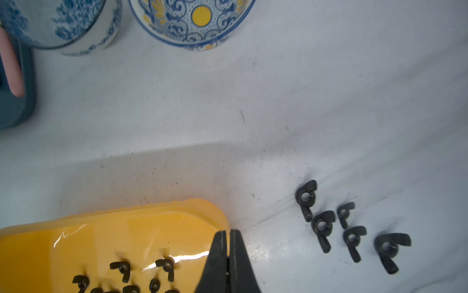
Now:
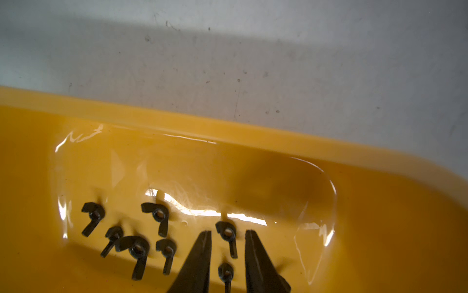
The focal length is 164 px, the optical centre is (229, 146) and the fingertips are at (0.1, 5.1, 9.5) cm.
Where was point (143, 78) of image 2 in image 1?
[102, 187]
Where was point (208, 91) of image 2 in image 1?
[138, 183]
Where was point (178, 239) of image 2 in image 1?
[140, 283]
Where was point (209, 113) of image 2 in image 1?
[142, 194]
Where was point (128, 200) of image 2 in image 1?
[104, 265]
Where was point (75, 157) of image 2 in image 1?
[67, 247]
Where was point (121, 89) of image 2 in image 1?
[91, 196]
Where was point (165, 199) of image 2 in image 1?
[128, 256]
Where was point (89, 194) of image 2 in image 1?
[77, 270]
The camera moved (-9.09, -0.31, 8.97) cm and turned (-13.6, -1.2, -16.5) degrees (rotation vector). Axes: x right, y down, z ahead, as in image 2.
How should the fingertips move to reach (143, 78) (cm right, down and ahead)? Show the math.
In image 1: (102, 187)
Lens distortion: small
Corrected for the turn = (102, 187) rotated by (13.6, 1.2, 16.5) degrees = (107, 111)
Parallax in x = 107 - 143 = -36 px
Pixels from centre = 107 - 229 = -122 px
Depth = (focal length * move right - pixels from centre * move ahead) / parallax = (164 * (-9.09) - (-122) * 8.97) / (-36) = (-1490.76 - (-1094.34)) / (-36) = -396.42 / (-36) = 11.0 cm
Right of the camera: about -5.8 cm
Down from the camera: about -4.3 cm
From the fingertips = (right, down, depth) - fingertips = (-5.8, -4.3, 11.0) - (0.1, 5.1, 9.5) = (-5.9, -9.4, 1.5) cm
Is that point where the fingertips would close? no
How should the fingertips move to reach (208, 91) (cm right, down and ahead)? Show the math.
In image 1: (138, 183)
Lens distortion: small
Corrected for the turn = (138, 183) rotated by (13.6, 1.2, 16.5) degrees = (142, 118)
Parallax in x = 142 - 208 = -66 px
Pixels from centre = 142 - 229 = -87 px
Depth = (focal length * move right - pixels from centre * move ahead) / parallax = (164 * (-9.09) - (-87) * 8.97) / (-66) = (-1490.76 - (-780.39)) / (-66) = -710.37 / (-66) = 10.8 cm
Right of the camera: about -1.4 cm
Down from the camera: about -3.4 cm
From the fingertips = (right, down, depth) - fingertips = (-1.4, -3.4, 10.8) - (0.1, 5.1, 9.5) = (-1.5, -8.5, 1.3) cm
Is that point where the fingertips would close? no
